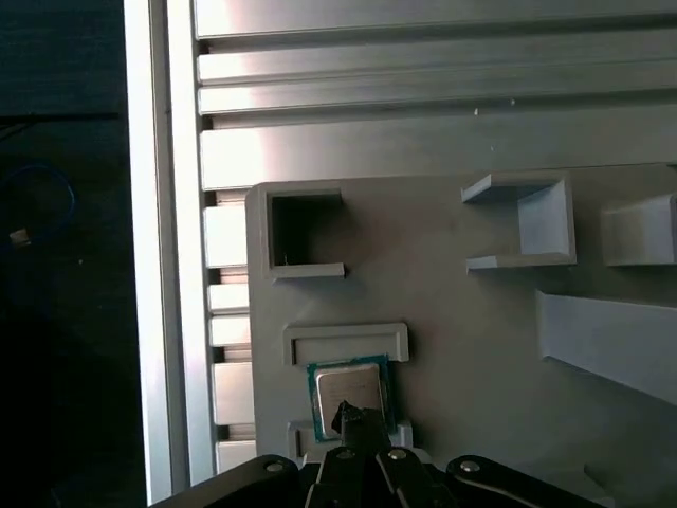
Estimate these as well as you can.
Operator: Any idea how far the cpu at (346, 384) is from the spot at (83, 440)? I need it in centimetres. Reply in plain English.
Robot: distance from the cpu at (346, 384) to the spot at (83, 440) is roughly 115.8 centimetres
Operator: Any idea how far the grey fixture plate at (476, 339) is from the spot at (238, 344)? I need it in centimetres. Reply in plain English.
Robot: distance from the grey fixture plate at (476, 339) to the spot at (238, 344) is roughly 11.9 centimetres
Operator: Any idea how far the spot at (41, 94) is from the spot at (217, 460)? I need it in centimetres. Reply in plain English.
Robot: distance from the spot at (41, 94) to the spot at (217, 460) is roughly 125.4 centimetres
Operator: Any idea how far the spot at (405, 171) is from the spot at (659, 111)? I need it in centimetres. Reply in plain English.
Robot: distance from the spot at (405, 171) to the spot at (659, 111) is roughly 13.6 centimetres
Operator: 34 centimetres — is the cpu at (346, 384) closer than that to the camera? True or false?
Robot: true
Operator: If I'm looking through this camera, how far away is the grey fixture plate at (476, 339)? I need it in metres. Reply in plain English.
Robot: Seen from the camera, the grey fixture plate at (476, 339) lies at a depth of 0.206 metres.
